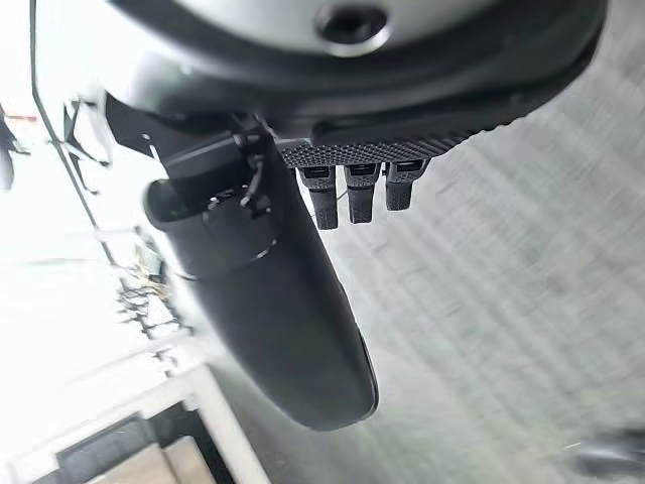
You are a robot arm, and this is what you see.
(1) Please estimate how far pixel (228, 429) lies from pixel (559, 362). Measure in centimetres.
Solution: 127.5 cm
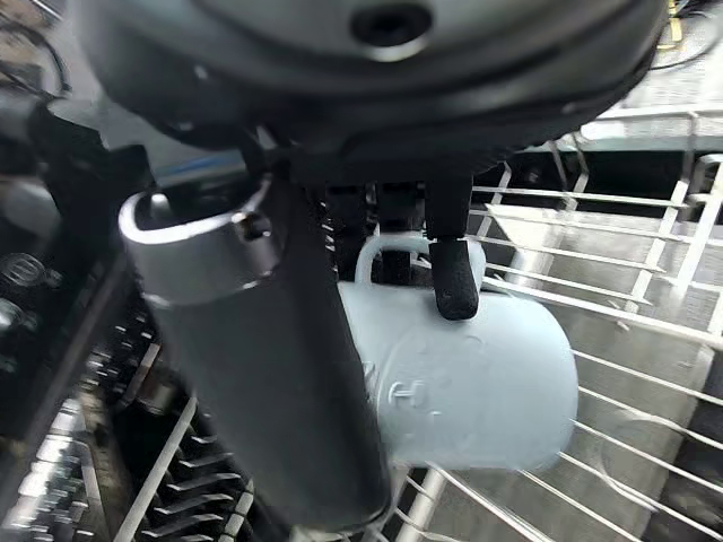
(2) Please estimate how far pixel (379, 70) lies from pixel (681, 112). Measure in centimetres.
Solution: 30.0 cm
